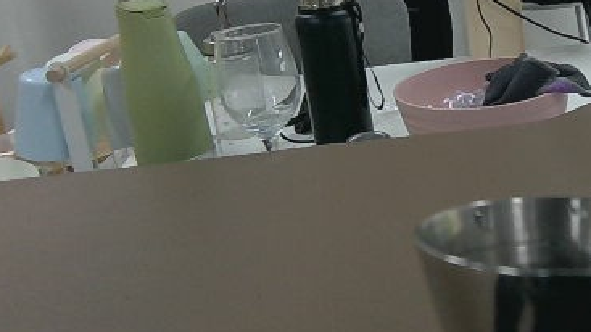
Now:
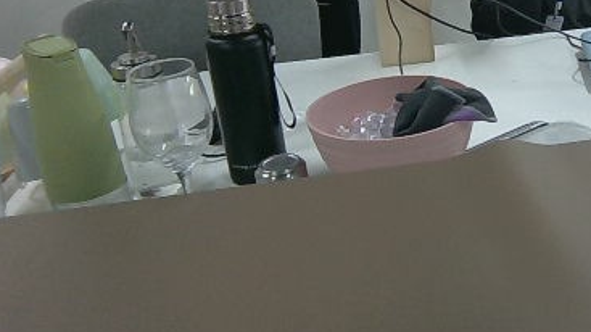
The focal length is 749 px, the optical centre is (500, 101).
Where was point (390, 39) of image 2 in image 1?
[480, 39]
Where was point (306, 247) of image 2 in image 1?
[392, 194]
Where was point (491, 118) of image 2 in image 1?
[588, 91]
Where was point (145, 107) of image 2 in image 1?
[233, 72]
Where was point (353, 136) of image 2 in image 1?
[442, 108]
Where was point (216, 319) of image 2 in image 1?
[294, 256]
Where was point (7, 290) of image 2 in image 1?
[86, 230]
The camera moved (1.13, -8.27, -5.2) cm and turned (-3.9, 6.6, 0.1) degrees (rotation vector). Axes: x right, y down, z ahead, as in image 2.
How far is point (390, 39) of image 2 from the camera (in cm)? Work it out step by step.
In image 1: (480, 39)
Lens distortion: small
With the camera's turn undone = (480, 39) rotated by (3.9, -6.6, -0.1) degrees = (392, -14)
Parallax in y = -14 - 39 = -53 px
Pixels from centre = -14 - 101 = -115 px
Depth = (focal length × move down - pixels from centre × move ahead) / parallax = (749 × (-8.27) - (-115) × (-5.2)) / (-53) = (-6194.23 - 598) / (-53) = -6792.23 / (-53) = 128.2 cm
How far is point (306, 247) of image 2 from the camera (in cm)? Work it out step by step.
In image 1: (392, 194)
Lens distortion: small
With the camera's turn undone = (392, 194) rotated by (3.9, -6.6, -0.1) degrees = (303, 144)
Parallax in y = 144 - 247 = -103 px
Pixels from centre = 144 - 101 = 43 px
Depth = (focal length × move down - pixels from centre × move ahead) / parallax = (749 × (-8.27) - 43 × (-5.2)) / (-103) = (-6194.23 - (-223.6)) / (-103) = -5970.63 / (-103) = 58.0 cm
